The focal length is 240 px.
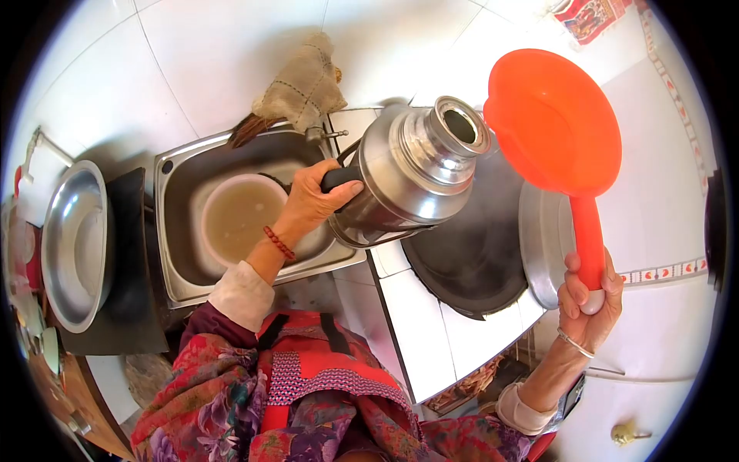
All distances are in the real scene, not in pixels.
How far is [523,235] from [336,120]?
67.3 cm

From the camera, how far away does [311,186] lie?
0.850 ft

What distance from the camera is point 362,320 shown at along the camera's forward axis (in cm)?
81.7

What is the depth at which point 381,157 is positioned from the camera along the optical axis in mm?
231

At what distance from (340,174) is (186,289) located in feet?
1.460

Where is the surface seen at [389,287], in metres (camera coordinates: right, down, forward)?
(0.060, 0.130, 0.530)

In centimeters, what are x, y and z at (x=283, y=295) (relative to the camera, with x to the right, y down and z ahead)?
(-40.7, 32.8, 112.0)

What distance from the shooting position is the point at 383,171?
234 millimetres

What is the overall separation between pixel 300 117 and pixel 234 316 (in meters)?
0.262

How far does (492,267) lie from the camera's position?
56.1 centimetres

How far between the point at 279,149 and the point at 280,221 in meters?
0.454

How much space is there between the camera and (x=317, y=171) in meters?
0.260

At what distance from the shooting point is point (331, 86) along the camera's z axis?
28.5 centimetres

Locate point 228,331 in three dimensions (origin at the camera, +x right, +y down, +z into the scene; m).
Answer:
(-0.164, 0.123, 0.236)

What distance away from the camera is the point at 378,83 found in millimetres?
538

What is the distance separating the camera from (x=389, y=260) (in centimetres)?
54.2
